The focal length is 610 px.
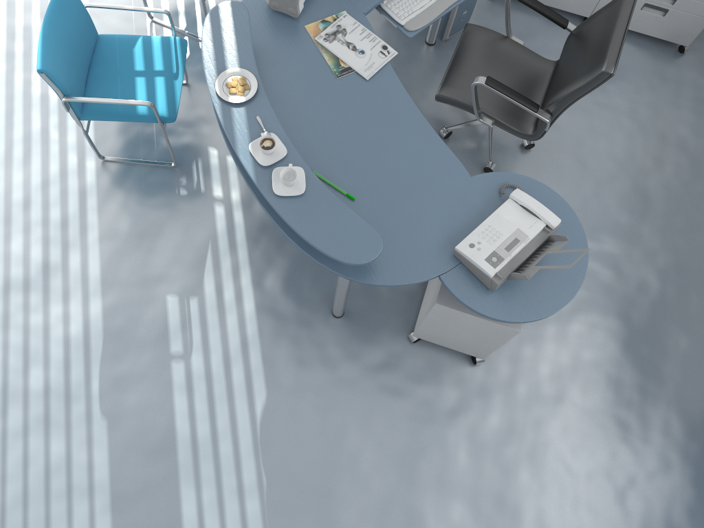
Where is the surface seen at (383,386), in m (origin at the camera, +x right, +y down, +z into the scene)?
(0.15, 0.57, 2.87)

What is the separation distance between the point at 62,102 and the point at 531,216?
2044 mm

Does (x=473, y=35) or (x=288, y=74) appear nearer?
(x=288, y=74)

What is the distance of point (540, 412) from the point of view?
2878mm

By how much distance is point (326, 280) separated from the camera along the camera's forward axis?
119 inches

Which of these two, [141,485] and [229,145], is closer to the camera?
[229,145]

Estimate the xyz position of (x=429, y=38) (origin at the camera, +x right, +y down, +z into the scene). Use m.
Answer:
(0.45, -1.31, 3.54)

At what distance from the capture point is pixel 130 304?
9.54 feet

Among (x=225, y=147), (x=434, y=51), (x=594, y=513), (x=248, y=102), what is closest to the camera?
(x=248, y=102)

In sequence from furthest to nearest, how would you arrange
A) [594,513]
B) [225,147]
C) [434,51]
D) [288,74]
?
[434,51]
[225,147]
[594,513]
[288,74]

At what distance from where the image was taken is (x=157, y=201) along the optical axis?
3105 millimetres

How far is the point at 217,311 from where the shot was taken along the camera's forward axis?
2.93 metres

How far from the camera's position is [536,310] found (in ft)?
7.37

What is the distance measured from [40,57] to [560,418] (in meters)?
2.79

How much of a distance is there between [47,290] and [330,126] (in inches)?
62.5

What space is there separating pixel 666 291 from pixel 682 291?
9 cm

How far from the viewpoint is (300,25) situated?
103 inches

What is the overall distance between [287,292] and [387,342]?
544 mm

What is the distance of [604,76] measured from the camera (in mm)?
2451

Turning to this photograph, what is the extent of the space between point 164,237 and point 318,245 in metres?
1.23

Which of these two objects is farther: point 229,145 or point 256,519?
point 256,519

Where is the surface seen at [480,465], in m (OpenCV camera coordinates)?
(0.58, 0.92, 2.77)

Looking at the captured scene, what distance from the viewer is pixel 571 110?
350 centimetres
